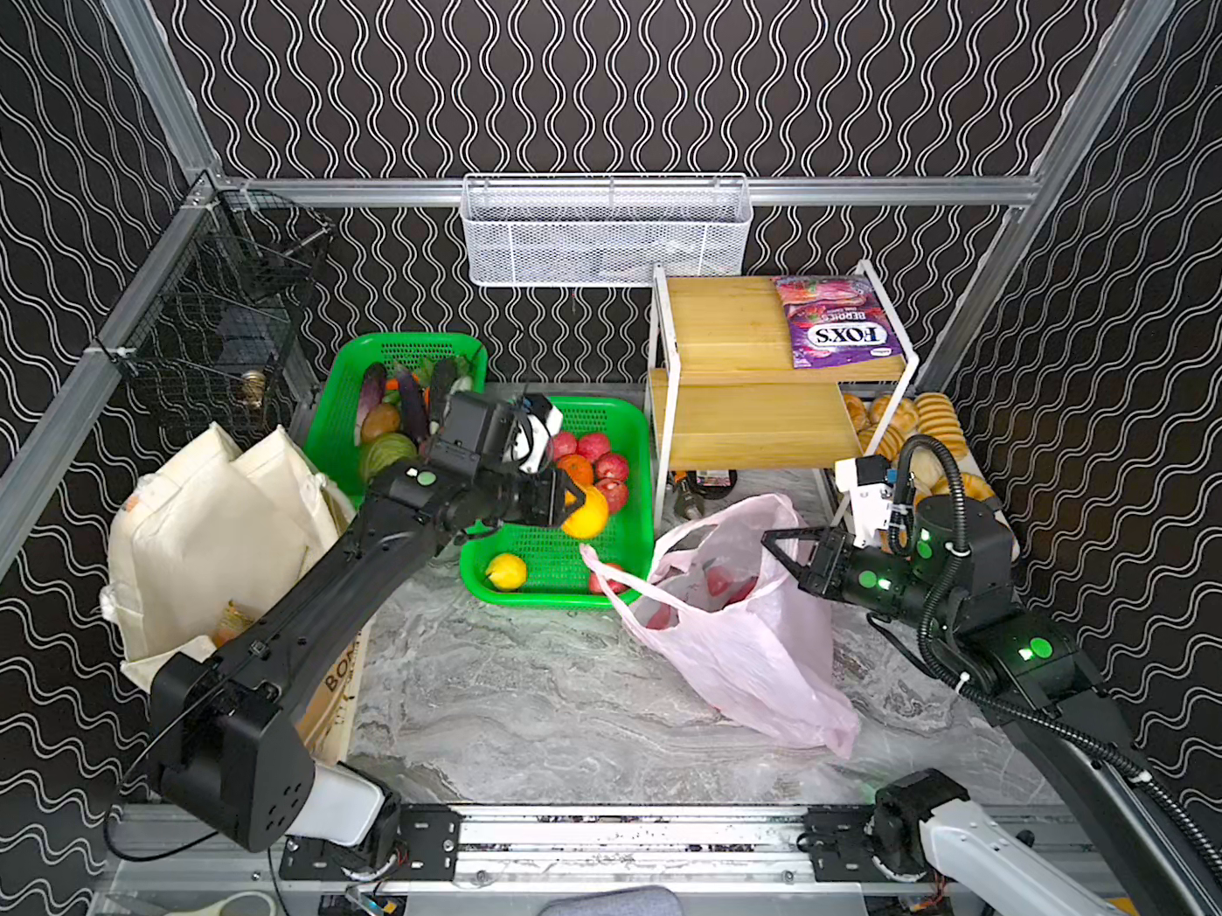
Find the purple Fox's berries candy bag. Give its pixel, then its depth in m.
(833, 321), 0.798 m
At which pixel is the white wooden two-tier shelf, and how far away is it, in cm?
(746, 376), 79.0 cm
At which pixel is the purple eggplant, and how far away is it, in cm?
(373, 389), 117.5 cm
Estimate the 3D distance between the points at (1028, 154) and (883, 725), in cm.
82.0
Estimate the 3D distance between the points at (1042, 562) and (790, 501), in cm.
51.1
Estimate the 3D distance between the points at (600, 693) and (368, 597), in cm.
46.6
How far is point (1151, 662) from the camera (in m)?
0.759
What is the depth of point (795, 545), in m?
0.675
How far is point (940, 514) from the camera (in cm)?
53.0
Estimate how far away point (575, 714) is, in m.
0.859
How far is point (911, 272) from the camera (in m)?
1.068
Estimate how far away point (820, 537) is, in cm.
63.5
